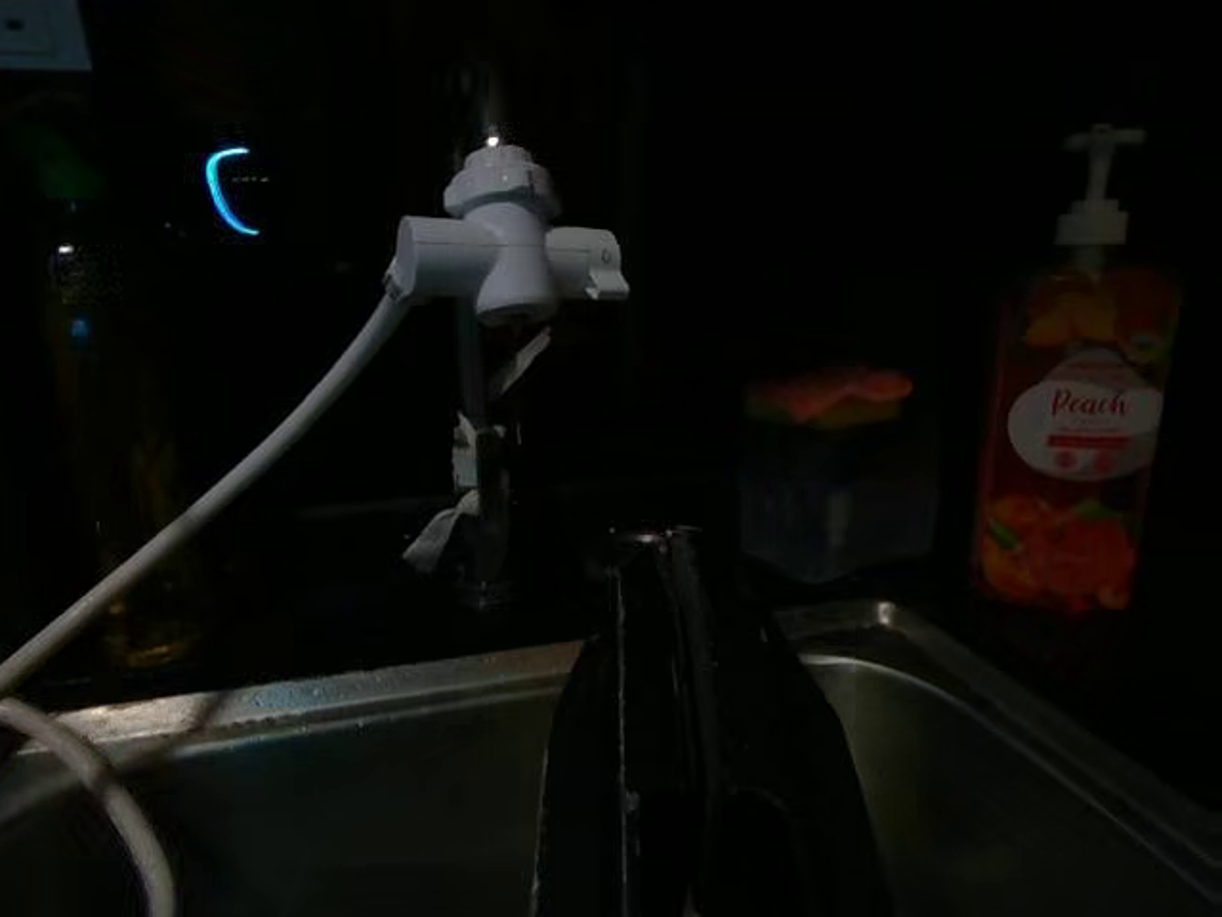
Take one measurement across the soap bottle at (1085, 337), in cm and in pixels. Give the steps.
Physical size ≈ 26.5 cm
Endpoints: (1041, 606), (1120, 131)
Size in the image = √((1120 - 1041)² + (606 - 131)²) = 482 px
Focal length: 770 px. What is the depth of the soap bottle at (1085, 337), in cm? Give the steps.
Distance = focal length × physical size / size in the image = 770 × 26.5 / 482 = 42.3 cm
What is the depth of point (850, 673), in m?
0.466
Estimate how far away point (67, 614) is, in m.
0.328
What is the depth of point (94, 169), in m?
0.374
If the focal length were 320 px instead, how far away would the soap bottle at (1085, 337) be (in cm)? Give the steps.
Distance = focal length × physical size / size in the image = 320 × 26.5 / 482 = 17.6 cm
